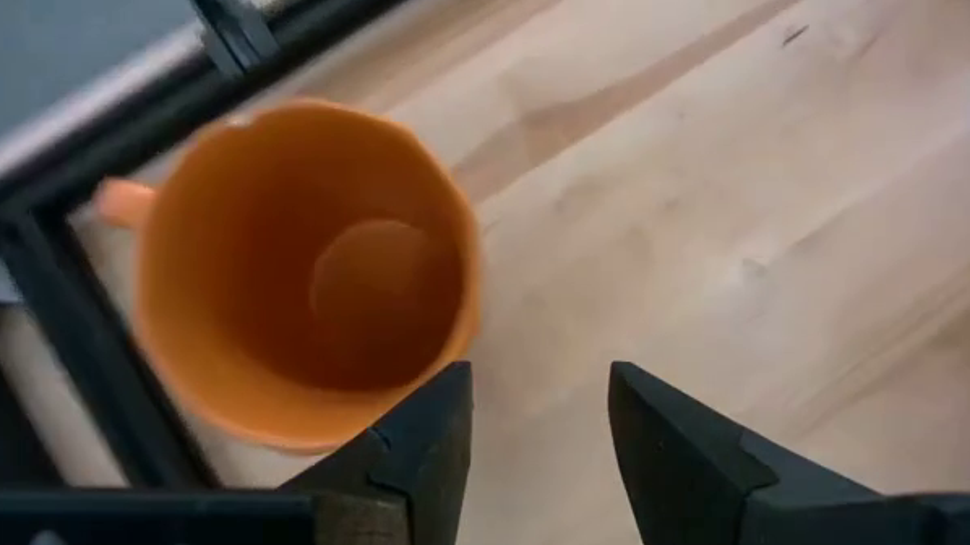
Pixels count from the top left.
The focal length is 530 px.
Question: If the picture were rotated 90 degrees clockwise, would the orange mug at x=302, y=274 appear above or below the black frame rail at x=75, y=323?
Answer: below

Question: If the black frame rail at x=75, y=323 and the orange mug at x=302, y=274 swapped places, on which side of the orange mug at x=302, y=274 would the black frame rail at x=75, y=323 then be in the image, left or right?
Answer: right

